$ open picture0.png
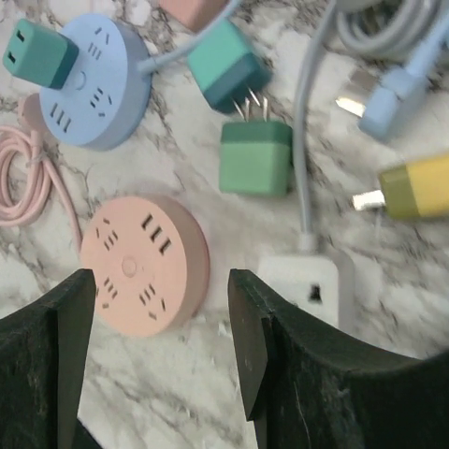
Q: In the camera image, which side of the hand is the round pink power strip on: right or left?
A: left
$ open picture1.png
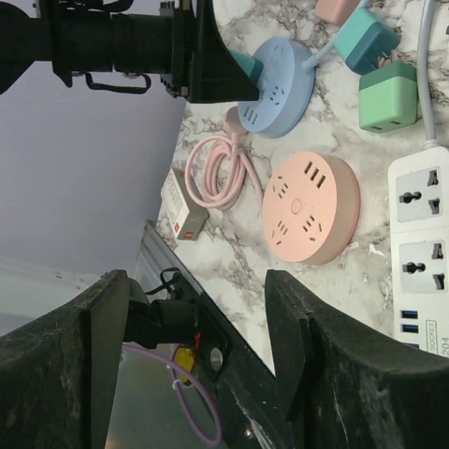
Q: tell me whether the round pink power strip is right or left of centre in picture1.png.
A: right
